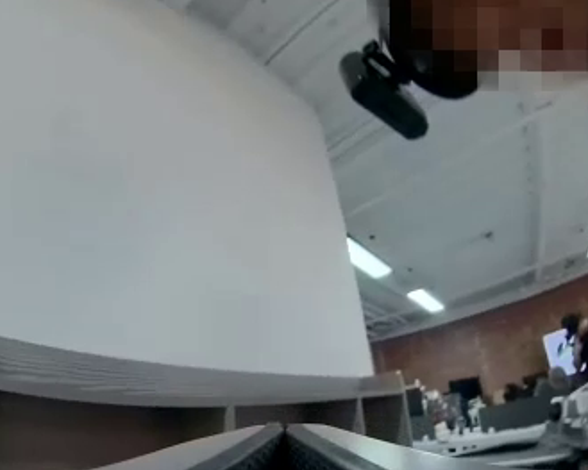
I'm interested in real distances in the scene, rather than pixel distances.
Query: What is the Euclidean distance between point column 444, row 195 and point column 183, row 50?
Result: ~2.39 metres
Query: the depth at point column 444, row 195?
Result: ~2.45 metres
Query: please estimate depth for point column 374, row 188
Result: ~2.35 metres
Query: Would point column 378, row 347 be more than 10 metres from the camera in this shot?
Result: No
